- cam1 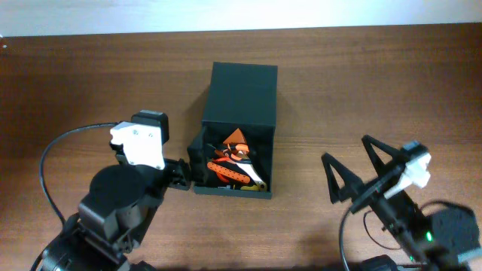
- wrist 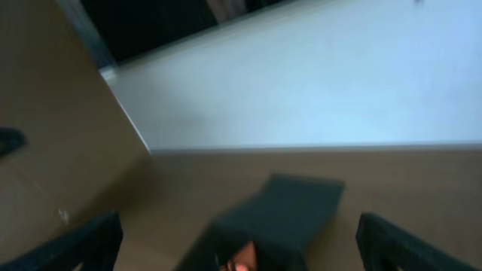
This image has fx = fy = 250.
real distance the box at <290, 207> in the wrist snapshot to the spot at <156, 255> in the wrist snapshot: 333 millimetres
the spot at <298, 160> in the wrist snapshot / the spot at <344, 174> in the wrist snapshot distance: 137 millimetres
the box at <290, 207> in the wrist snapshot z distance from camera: 533 millimetres
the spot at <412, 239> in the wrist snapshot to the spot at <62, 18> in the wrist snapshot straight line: 1201 millimetres
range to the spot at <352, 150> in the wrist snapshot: 649 millimetres
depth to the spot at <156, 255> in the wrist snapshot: 573 millimetres
